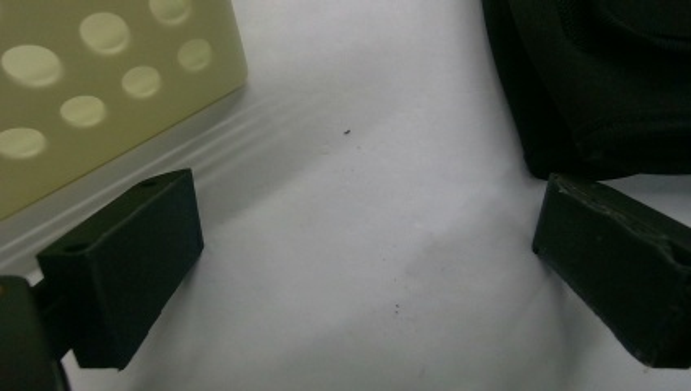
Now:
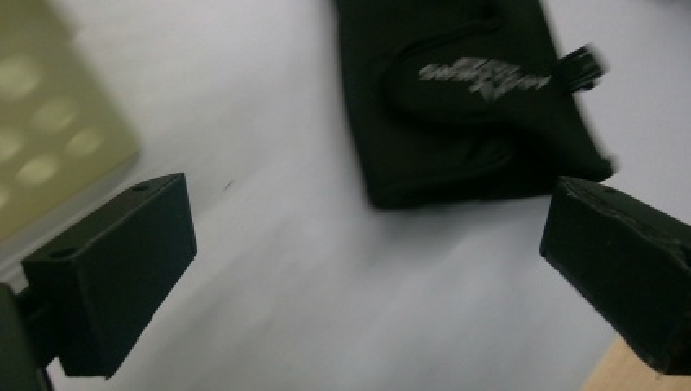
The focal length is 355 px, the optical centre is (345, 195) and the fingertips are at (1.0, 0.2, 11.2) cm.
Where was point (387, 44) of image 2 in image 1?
out of view
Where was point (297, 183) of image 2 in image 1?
[431, 136]
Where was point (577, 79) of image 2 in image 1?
out of view
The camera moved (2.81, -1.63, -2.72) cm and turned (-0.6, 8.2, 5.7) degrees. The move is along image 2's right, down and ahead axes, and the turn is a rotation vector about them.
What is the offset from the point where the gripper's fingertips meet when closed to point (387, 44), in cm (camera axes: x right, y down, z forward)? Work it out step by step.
Match in image 1: out of view, so can't triangulate
Estimated depth ≈ 15.3 cm
Right of the camera = (x − centre x) × depth / focal length = (387 − 345) × 15.3 / 355 = 1.8 cm
Down from the camera = (y − centre y) × depth / focal length = (44 − 195) × 15.3 / 355 = -6.5 cm
From the fingertips = (right, down, depth) − fingertips = (1.8, -6.5, 15.3) − (1.0, 0.2, 11.2) = (0.8, -6.7, 4.1) cm
Between the fingers? no
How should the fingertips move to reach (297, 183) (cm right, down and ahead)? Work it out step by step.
Match in image 1: (431, 136)
Lens distortion: small
Without the rotation = (431, 136) rotated by (0.6, -8.2, -5.7) degrees = (373, 128)
Parallax in x = 373 − 297 = 76 px
Pixels from centre = 373 − 345 = 28 px
Depth = (focal length × move right − pixels from centre × move ahead) / parallax = (355 × 2.81 − 28 × (-2.72)) / 76 = (997.55 − (-76.16)) / 76 = 1073.71 / 76 = 14.1 cm
Right of the camera = (x − centre x) × depth / focal length = (297 − 345) × 14.1 / 355 = -1.9 cm
Down from the camera = (y − centre y) × depth / focal length = (183 − 195) × 14.1 / 355 = -0.5 cm
From the fingertips = (right, down, depth) − fingertips = (-1.9, -0.5, 14.1) − (1.0, 0.2, 11.2) = (-2.9, -0.7, 2.9) cm
Between the fingers? no
